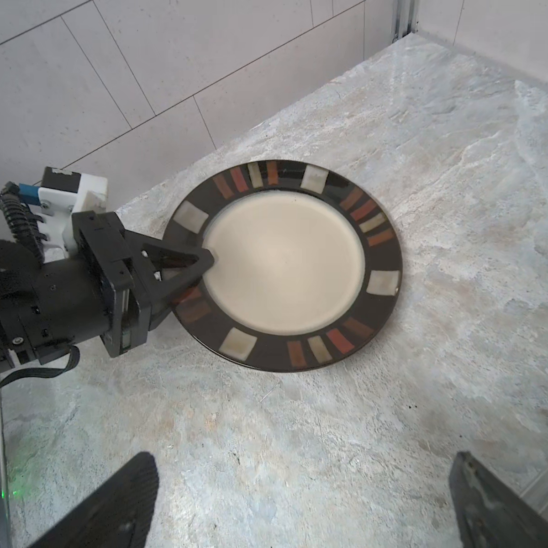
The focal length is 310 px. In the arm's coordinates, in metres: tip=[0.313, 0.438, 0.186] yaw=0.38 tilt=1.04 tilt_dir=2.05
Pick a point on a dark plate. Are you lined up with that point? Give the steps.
Dark plate: pixel (282, 265)
Going straight down, the gripper lands at: (328, 491)
Gap right in the image ≈ -0.032 m
Gap up in the image ≈ 0.179 m
Image right, in the arm's axes = (cos(yaw), sin(yaw)) = (cos(0.38), sin(0.38)) = (0.929, 0.371)
Image up, in the arm's axes = (-sin(yaw), cos(yaw)) = (-0.371, 0.929)
Move = gap right × image right + gap up × image up = -0.032 × (0.929, 0.371) + 0.179 × (-0.371, 0.929) = (-0.096, 0.154) m
Goal = tip + move = (0.313, 0.438) + (-0.096, 0.154) = (0.217, 0.592) m
Distance to move = √((-0.096)² + 0.154²) = 0.181 m
Lined up (within 0.02 m)? 0.181 ≥ 0.02, so no
